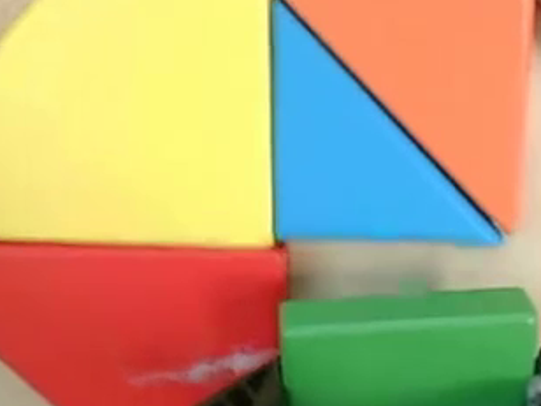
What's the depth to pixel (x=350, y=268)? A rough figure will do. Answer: 131mm
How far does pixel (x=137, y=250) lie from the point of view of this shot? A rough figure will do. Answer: 129mm
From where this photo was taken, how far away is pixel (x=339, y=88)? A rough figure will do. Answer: 117mm
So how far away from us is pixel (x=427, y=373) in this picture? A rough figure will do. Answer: 114mm
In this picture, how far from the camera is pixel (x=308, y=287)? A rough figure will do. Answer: 133mm
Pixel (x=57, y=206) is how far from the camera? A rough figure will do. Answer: 130mm
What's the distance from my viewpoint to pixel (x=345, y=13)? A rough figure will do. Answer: 115mm
